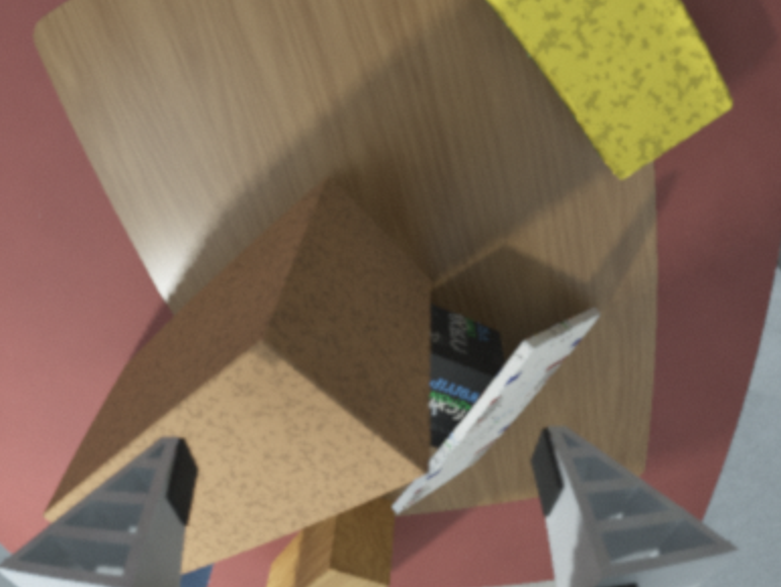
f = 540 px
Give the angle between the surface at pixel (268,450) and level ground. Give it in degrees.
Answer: 0 degrees
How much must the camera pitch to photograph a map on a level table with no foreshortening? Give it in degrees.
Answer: 34 degrees
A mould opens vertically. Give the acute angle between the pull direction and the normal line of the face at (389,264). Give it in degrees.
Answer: 90 degrees
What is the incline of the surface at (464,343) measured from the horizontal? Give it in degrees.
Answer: 90 degrees
